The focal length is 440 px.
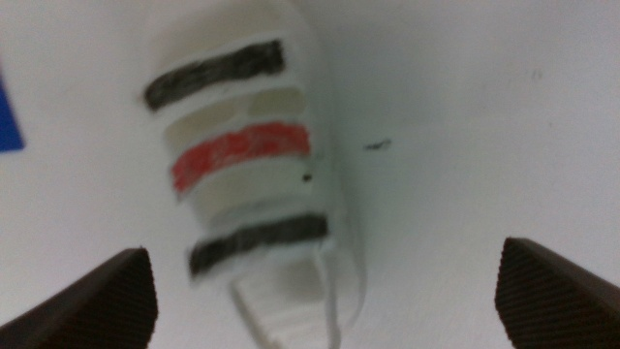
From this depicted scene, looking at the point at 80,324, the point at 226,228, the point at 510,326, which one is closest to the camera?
the point at 80,324

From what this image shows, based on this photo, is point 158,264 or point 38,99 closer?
point 38,99

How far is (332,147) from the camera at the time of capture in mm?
161

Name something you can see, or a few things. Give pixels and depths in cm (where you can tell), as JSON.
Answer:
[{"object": "shoe", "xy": [247, 174], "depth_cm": 13.6}, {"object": "mat", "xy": [8, 120]}]

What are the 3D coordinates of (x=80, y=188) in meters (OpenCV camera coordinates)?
(-0.085, 0.004, 0.167)

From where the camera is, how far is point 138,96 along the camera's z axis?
159 millimetres

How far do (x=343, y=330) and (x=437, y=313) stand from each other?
0.039 m

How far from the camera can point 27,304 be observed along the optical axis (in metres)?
0.185

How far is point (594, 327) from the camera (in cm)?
8.3

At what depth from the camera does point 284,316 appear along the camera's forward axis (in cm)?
15.5

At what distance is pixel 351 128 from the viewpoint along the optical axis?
158 millimetres

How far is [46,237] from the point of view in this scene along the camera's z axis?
17.4 cm

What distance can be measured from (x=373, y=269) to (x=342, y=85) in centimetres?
7.2

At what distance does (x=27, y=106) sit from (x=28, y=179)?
0.091ft

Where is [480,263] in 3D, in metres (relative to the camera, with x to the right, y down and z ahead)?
(0.069, 0.034, 0.171)

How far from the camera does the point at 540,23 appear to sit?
143mm

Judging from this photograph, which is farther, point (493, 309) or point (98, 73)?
point (493, 309)

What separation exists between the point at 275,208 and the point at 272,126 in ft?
0.085
